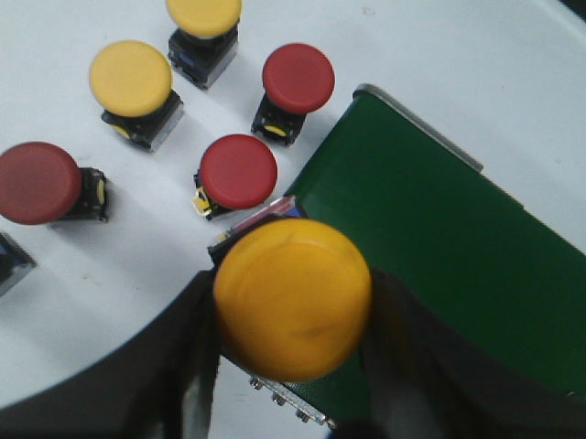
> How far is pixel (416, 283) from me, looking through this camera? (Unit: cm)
approximately 23.4 centimetres
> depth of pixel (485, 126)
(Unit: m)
approximately 0.333 metres
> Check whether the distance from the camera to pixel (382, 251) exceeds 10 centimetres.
yes
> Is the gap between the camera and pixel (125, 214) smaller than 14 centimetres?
no
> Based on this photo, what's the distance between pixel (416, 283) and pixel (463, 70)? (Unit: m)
approximately 0.184 metres
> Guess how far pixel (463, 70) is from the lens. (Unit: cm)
approximately 33.6 centimetres
